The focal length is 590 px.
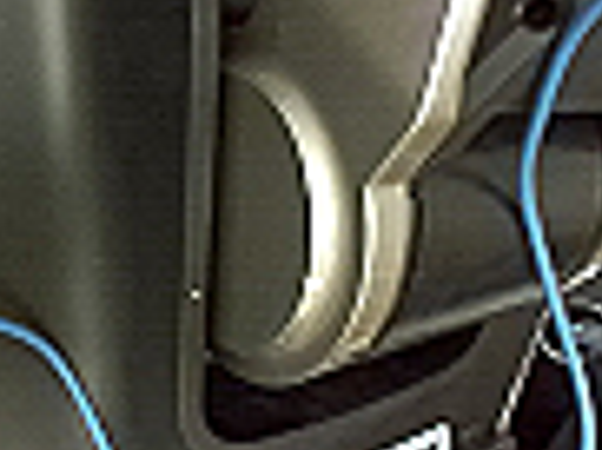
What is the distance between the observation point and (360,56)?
17.1 centimetres

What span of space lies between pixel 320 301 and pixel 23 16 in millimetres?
134

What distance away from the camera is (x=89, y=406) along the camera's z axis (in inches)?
8.30

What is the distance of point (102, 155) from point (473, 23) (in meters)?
0.121

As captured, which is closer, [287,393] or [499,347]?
[287,393]

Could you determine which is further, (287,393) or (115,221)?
(287,393)

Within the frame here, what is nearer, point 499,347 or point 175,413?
point 175,413

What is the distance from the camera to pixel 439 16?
0.158 metres

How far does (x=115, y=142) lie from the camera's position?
201mm

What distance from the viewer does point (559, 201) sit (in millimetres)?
236

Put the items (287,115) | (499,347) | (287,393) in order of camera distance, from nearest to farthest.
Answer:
(287,115), (287,393), (499,347)

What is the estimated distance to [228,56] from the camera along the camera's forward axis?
20.0 cm

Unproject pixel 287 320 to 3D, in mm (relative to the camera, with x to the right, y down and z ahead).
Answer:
(-4, 30, 187)

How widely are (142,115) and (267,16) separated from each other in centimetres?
5.1

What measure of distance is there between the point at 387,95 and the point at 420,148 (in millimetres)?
17

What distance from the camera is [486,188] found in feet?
0.657

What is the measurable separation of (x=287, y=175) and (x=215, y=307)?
6.2 centimetres

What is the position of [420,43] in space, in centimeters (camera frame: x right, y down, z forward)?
(2.9, -4.5, 16.1)

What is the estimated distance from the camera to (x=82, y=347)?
212 mm

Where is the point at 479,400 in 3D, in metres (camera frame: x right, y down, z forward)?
(0.116, 0.117, 0.410)

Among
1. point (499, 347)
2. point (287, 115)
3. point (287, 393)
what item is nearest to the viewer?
point (287, 115)

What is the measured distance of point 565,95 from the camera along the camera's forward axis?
7.35 inches

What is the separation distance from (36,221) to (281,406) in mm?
142
